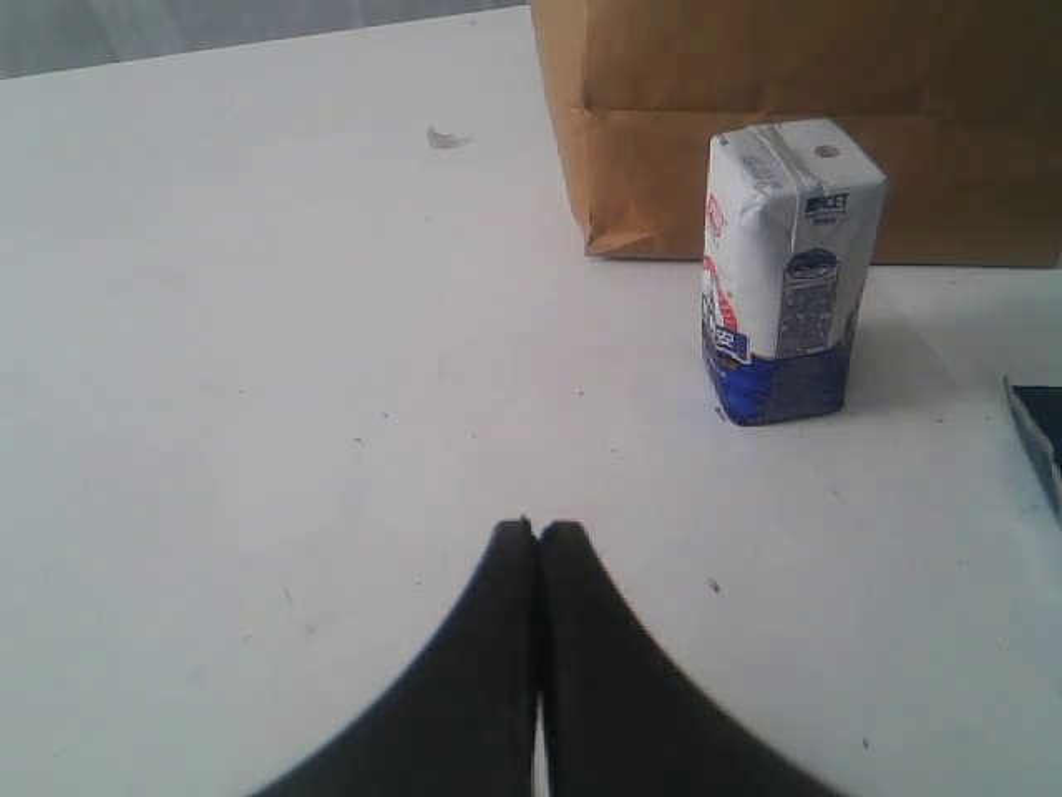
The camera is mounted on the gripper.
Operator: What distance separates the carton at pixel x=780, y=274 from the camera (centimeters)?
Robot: 23.0 cm
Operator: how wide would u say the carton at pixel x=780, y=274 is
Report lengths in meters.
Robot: 0.047 m
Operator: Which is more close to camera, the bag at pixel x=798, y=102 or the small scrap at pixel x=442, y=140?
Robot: the bag
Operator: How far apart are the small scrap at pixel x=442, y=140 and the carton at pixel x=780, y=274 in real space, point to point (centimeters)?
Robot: 29.3 cm
